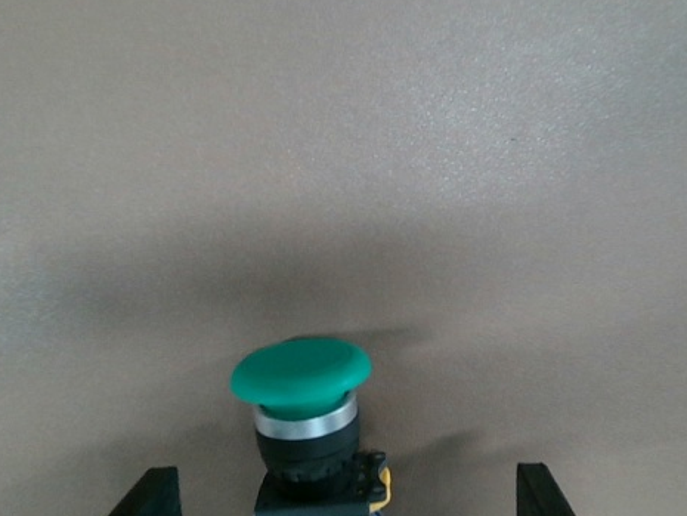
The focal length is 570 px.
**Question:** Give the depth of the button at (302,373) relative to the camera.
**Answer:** Approximately 16.0 centimetres.

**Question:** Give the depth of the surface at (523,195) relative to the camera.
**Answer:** Approximately 16.6 centimetres.

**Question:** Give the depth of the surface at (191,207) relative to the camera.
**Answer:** Approximately 17.4 centimetres.

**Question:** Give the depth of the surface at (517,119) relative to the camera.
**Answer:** Approximately 16.4 centimetres.

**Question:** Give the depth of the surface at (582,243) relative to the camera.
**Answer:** Approximately 16.7 centimetres.

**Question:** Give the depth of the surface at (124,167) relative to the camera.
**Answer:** Approximately 17.4 centimetres.

